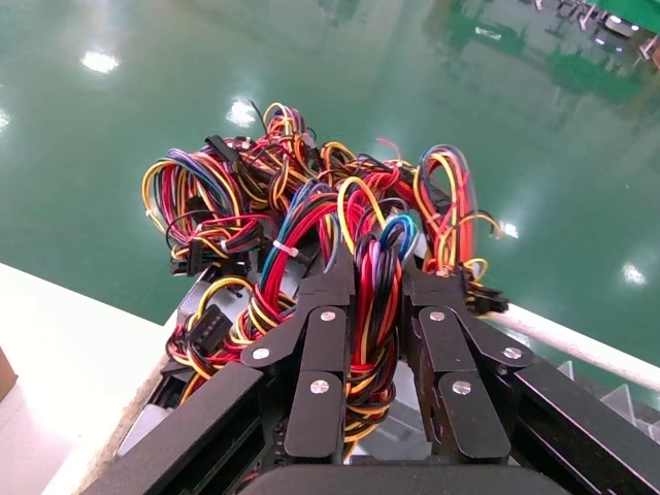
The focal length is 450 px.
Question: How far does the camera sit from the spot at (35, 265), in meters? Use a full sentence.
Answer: The estimated depth of the spot at (35, 265) from the camera is 1.371 meters.

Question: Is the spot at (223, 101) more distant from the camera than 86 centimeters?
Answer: yes

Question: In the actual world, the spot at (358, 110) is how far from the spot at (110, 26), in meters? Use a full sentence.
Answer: Going straight from the spot at (358, 110) to the spot at (110, 26) covers 1.321 meters.

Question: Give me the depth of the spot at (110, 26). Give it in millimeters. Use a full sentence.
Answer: From where the picture was taken, the spot at (110, 26) is about 2306 millimeters away.

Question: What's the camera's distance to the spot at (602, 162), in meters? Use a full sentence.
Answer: The spot at (602, 162) sits 2.722 meters from the camera.

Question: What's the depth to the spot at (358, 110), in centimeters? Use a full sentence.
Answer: The spot at (358, 110) lies at roughly 238.3 centimeters from the camera.

